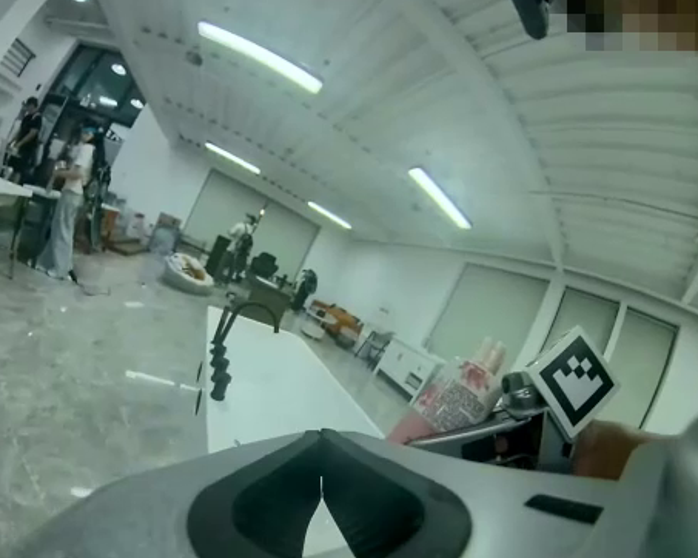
Q1. Tell me the distance from the camera to the spot seen at [261, 386].
A1. Roughly 2.7 feet

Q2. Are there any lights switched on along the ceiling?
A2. Yes, several lights on the ceiling are switched on.

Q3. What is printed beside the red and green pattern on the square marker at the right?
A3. The pattern on the square marker is black and white, not red and green.

Q4. Distance between point [324, 526] and the spot seen at [261, 386] please
A4. Roughly 1.9 feet

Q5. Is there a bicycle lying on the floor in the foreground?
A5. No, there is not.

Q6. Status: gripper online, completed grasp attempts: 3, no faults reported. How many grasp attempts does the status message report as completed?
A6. 3 grasp attempts.

